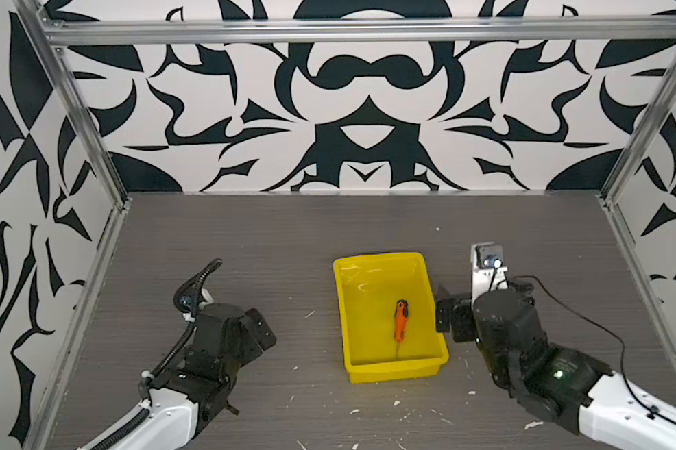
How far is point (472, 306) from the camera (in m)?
0.604
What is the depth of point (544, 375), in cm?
58.1
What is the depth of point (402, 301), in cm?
101.3
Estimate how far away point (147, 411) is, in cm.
55.5
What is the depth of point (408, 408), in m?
0.906
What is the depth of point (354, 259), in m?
1.020
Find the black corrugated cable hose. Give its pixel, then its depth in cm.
(142, 404), 57.9 cm
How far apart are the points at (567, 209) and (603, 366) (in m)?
0.739
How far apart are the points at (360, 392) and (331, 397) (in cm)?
5.3
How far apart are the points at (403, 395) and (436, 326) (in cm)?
22.5
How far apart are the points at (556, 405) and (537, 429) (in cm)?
36.3
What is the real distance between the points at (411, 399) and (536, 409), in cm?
36.9
